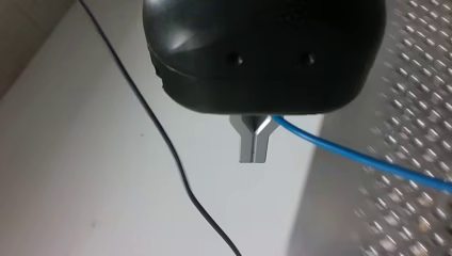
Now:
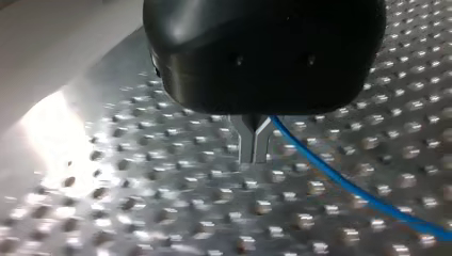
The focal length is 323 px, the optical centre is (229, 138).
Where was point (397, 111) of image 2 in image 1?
out of view
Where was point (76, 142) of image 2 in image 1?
out of view
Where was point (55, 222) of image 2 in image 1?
out of view
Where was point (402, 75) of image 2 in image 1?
out of view
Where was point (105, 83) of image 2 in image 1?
[335, 208]
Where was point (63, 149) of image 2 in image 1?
out of view
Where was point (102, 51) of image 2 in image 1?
[303, 160]
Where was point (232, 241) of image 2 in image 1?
out of view
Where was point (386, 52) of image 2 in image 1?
out of view
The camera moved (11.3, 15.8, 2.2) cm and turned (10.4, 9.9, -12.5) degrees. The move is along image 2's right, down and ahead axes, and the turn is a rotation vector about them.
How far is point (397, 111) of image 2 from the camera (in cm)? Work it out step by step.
Match in image 1: out of view, so can't triangulate
Depth ≈ 19.6 cm
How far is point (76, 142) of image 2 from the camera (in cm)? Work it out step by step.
Match in image 1: out of view, so can't triangulate
Depth ≈ 19.6 cm
